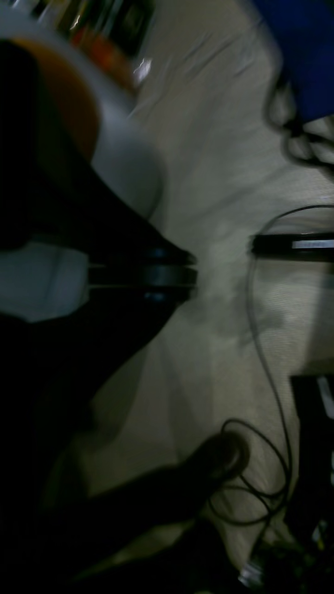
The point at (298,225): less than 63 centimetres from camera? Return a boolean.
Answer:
true
